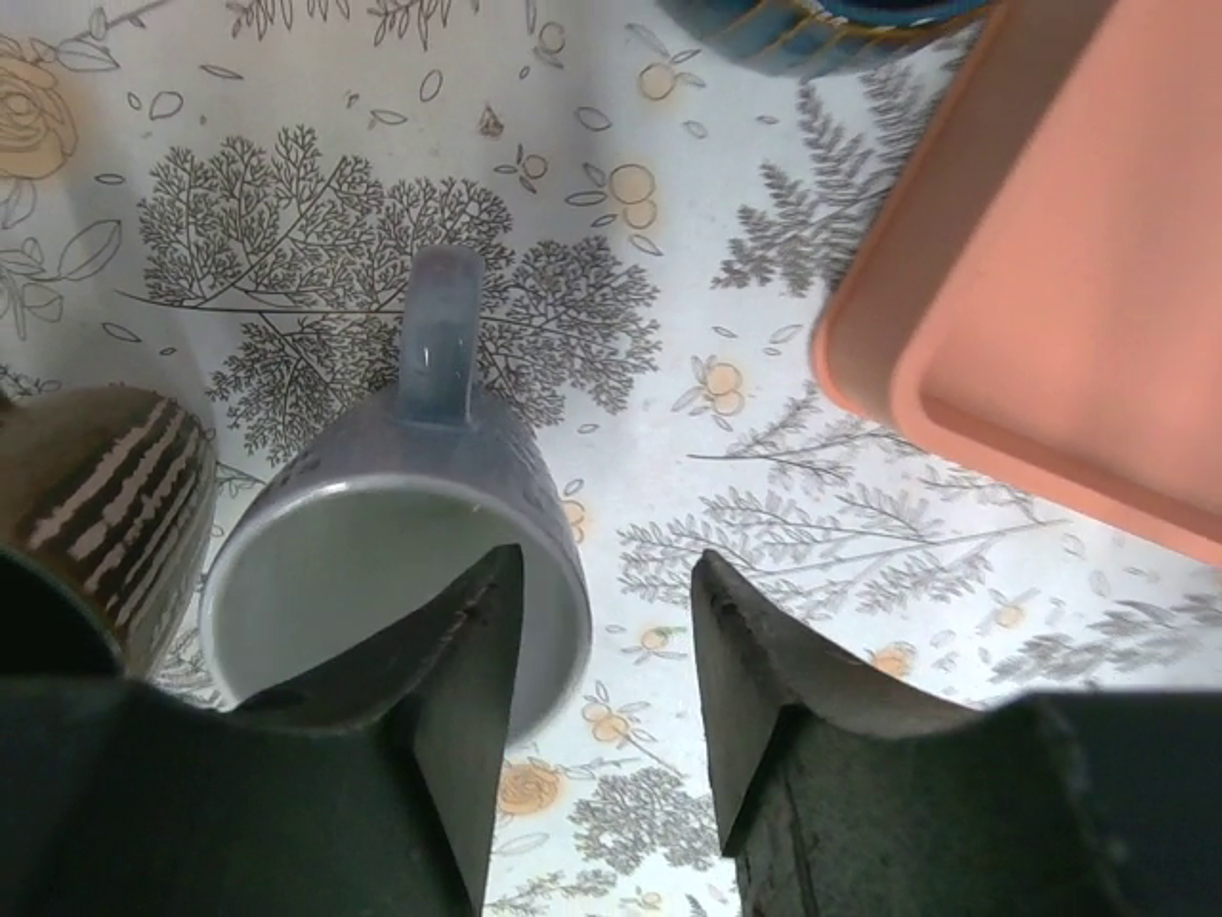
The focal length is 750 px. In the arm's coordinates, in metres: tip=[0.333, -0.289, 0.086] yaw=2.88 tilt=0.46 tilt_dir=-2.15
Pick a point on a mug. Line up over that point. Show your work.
Mug: at (430, 476)
Spot straight below the gripper: (568, 427)
Offset right in the image ~ -0.030 m
Offset up in the image ~ 0.030 m, after correcting for the viewing angle (in raw pixels, the point is below the landing spot)
Image right, in the arm's axes = (cos(yaw), sin(yaw)) = (cos(2.88), sin(2.88)) = (-0.966, 0.259)
Image up, in the arm's axes = (-sin(yaw), cos(yaw)) = (-0.259, -0.966)
Move = offset right * image right + offset up * image up = -0.030 * (-0.966, 0.259) + 0.030 * (-0.259, -0.966) = (0.021, -0.037) m
Target = tip + move = (0.333, -0.289) + (0.021, -0.037) = (0.354, -0.326) m
Distance to move = sqrt(0.021**2 + (-0.037)**2) = 0.043 m
Lined up before moving (within 0.02 m)? 0.043 >= 0.02, so no
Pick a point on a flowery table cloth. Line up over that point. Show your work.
Flowery table cloth: at (226, 172)
Spot straight below the gripper: (568, 427)
Offset right in the image ~ -0.080 m
Offset up in the image ~ 0.069 m
Image right, in the arm's axes = (cos(yaw), sin(yaw)) = (cos(2.88), sin(2.88)) = (-0.966, 0.259)
Image up, in the arm's axes = (-sin(yaw), cos(yaw)) = (-0.259, -0.966)
Move = offset right * image right + offset up * image up = -0.080 * (-0.966, 0.259) + 0.069 * (-0.259, -0.966) = (0.059, -0.087) m
Target = tip + move = (0.333, -0.289) + (0.059, -0.087) = (0.392, -0.376) m
Distance to move = sqrt(0.059**2 + (-0.087)**2) = 0.105 m
Lined up before moving (within 0.02 m)? 0.105 >= 0.02, so no
